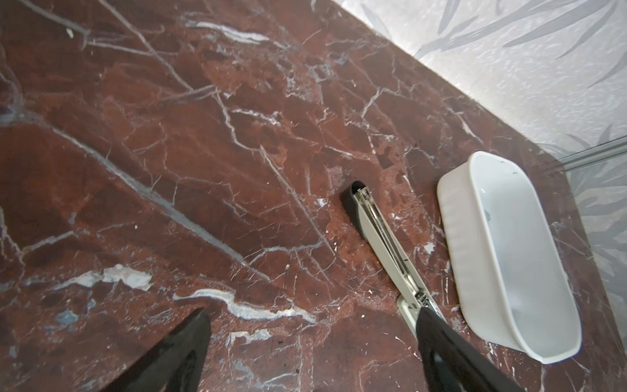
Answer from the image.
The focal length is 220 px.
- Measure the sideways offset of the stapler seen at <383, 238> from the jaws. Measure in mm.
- Right by 83 millimetres
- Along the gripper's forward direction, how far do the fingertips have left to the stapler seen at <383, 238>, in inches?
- Approximately 5.5 inches
